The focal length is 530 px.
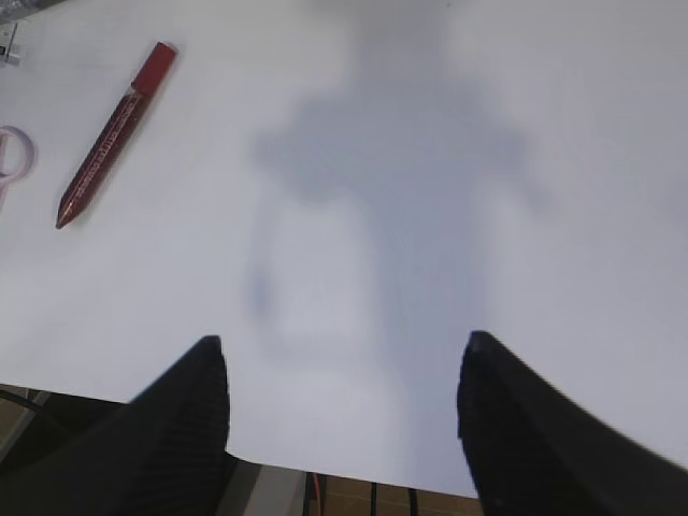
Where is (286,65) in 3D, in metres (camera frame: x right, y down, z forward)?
(-0.037, -0.108, 0.330)

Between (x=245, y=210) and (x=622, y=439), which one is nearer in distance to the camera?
(x=622, y=439)

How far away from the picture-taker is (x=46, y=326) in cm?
33.6

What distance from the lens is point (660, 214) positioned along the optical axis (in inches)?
12.90

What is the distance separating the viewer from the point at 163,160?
0.33 m

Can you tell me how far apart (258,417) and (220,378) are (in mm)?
241

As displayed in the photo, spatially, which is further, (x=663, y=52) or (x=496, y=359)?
(x=663, y=52)

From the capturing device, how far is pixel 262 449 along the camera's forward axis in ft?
1.10

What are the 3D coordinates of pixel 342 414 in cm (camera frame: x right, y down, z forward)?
(-0.3, 11.1, 33.4)

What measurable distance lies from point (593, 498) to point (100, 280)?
1.081 ft

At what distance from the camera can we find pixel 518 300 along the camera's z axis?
33.0 cm

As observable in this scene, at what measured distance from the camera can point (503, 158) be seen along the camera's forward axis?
12.94 inches

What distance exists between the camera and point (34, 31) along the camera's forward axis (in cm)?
33.2

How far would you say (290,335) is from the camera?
0.33 m

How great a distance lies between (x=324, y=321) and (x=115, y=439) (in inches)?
10.10

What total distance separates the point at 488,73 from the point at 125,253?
0.830 feet

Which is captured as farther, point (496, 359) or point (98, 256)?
point (98, 256)
